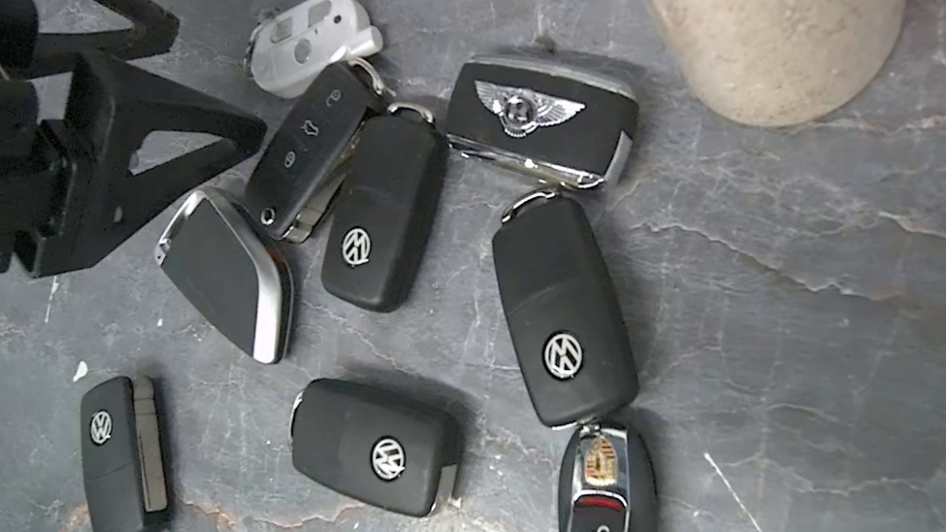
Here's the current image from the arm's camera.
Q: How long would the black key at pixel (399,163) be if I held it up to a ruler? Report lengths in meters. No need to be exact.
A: 0.07 m
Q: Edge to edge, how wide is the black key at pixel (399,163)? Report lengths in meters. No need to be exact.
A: 0.03 m
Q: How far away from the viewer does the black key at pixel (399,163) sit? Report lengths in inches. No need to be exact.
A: 9 in
